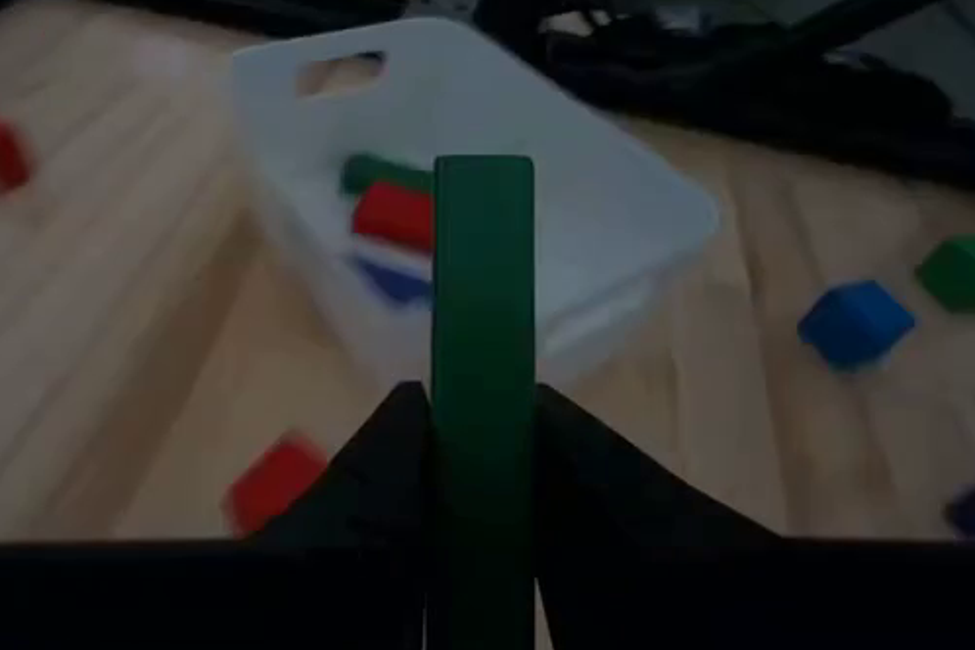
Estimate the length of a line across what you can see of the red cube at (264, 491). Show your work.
True size ≈ 3.5 cm
Endpoints: (233, 523), (312, 444)
Size in the image = sqrt((312 - 233)^2 + (523 - 444)^2) = 112 px
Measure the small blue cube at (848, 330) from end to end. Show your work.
True size ≈ 4.0 cm
Endpoints: (824, 355), (886, 292)
Size in the image = sqrt((886 - 824)^2 + (355 - 292)^2) = 88 px
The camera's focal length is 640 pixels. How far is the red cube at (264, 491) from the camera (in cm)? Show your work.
Depth = focal length * true size / size in the image = 640 * 3.5 / 112 = 20.0 cm
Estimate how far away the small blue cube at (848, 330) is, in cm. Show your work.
Depth = focal length * true size / size in the image = 640 * 4.0 / 88 = 29.1 cm
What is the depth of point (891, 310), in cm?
29.8
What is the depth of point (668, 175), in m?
0.262
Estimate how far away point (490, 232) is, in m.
0.088
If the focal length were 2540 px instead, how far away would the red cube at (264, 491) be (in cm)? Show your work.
Depth = focal length * true size / size in the image = 2540 * 3.5 / 112 = 79.4 cm
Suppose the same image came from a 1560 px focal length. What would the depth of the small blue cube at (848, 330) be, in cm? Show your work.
Depth = focal length * true size / size in the image = 1560 * 4.0 / 88 = 70.9 cm
